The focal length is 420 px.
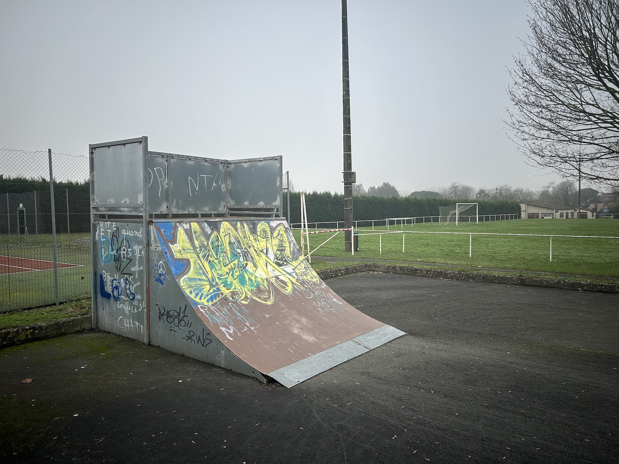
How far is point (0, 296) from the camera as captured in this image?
8.11 metres

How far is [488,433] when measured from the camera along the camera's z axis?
3.52m

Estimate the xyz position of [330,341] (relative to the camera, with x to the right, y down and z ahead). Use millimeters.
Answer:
(294, 1517, 5836)

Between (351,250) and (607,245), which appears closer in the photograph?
(351,250)

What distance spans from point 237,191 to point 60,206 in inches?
361

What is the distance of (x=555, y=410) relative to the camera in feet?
12.9

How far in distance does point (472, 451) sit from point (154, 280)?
445cm

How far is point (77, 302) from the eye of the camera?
7.59 m

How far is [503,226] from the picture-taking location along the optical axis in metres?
42.6

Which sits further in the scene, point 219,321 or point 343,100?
point 343,100

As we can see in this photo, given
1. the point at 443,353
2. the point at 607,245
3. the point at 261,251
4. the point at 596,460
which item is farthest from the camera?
the point at 607,245

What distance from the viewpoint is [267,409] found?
3.96 metres

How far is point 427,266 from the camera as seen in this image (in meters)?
12.9

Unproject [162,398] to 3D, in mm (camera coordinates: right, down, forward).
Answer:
(-1469, 1668, 4230)

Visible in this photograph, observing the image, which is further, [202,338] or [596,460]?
[202,338]

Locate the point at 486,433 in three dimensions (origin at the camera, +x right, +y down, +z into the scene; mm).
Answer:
(1468, 1675, 3512)

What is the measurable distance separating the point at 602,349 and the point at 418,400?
3.17 meters

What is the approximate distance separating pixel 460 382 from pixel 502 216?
69.5 meters

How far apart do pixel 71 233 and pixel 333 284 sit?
6577mm

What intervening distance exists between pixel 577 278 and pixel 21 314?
469 inches

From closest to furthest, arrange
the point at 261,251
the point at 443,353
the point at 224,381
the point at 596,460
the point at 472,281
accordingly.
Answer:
the point at 596,460 → the point at 224,381 → the point at 443,353 → the point at 261,251 → the point at 472,281

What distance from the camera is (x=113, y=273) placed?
6480 mm

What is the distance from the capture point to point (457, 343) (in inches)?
235
